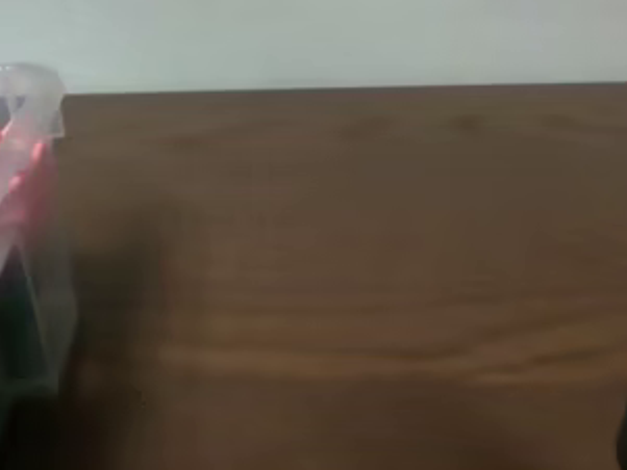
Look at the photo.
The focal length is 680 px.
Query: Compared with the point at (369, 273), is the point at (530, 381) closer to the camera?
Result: Yes
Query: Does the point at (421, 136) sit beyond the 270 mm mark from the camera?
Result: Yes
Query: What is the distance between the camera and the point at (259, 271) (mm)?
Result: 396 mm
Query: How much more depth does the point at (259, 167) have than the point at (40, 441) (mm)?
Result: 193 mm
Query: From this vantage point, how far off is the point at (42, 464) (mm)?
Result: 293 mm
